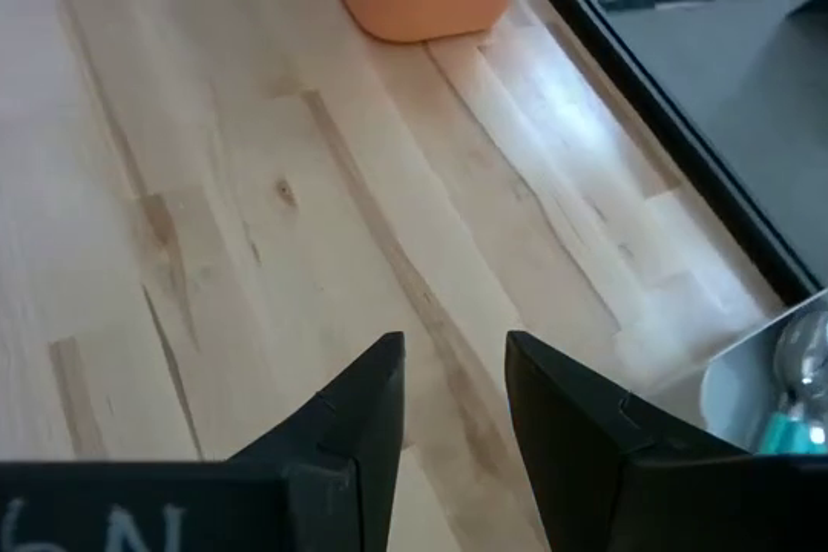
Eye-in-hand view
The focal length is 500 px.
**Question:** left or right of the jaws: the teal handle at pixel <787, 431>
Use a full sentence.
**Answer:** From the hand's current position, the teal handle at pixel <787, 431> is to the right.

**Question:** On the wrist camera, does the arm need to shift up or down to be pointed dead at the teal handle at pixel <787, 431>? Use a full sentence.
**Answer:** Going by the hand-eye camera, the hand must shift toward the teal handle at pixel <787, 431> down.

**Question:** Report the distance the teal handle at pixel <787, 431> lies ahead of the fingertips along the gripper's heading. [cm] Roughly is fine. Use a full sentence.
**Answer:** The approach depth from the fingertips to the teal handle at pixel <787, 431> is about 12 centimeters.

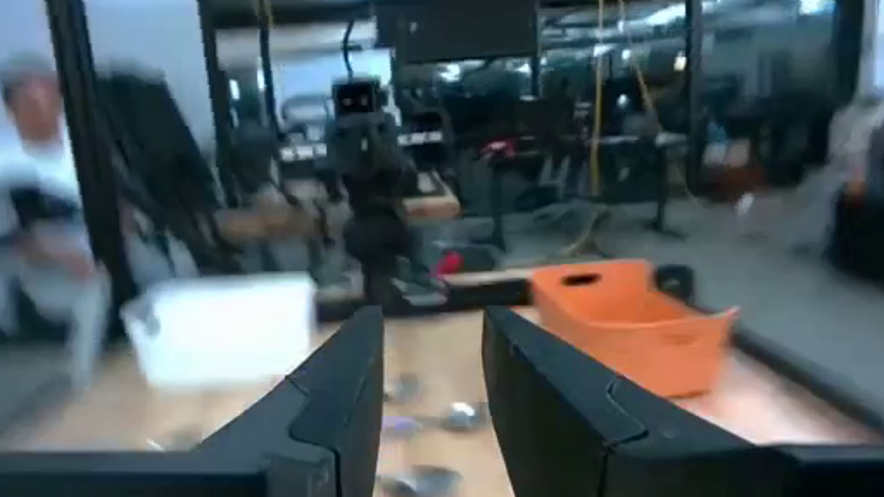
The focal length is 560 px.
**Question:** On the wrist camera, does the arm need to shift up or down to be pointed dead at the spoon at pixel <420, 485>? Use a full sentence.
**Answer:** Going by the hand-eye camera, the hand must shift toward the spoon at pixel <420, 485> down.

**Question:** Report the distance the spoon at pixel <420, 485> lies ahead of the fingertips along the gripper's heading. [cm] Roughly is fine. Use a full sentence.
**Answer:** The approach depth from the fingertips to the spoon at pixel <420, 485> is about 21 centimeters.

